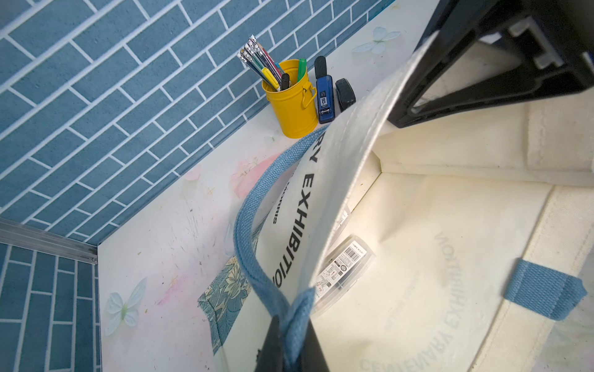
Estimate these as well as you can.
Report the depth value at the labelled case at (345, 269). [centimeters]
Around 28.5 cm.
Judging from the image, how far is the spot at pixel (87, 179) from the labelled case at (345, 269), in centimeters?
The distance is about 59.8 cm.
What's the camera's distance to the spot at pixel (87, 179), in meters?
Somewhere near 0.482 m.
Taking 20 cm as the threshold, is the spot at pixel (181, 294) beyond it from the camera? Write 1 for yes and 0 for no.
1
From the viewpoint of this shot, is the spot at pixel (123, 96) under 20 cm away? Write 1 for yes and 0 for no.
0
